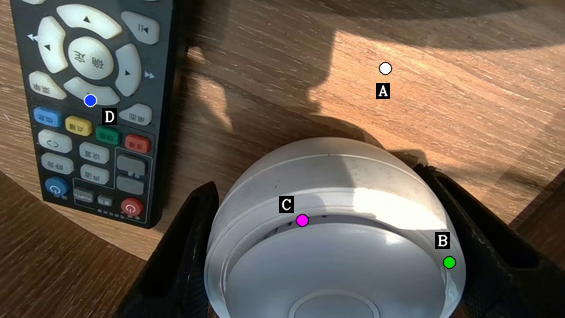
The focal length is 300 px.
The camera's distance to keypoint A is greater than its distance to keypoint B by 3.5 cm.
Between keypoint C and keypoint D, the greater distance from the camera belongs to keypoint D.
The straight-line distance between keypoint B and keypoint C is 3.8 cm.
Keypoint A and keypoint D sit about 10.6 cm from each other.
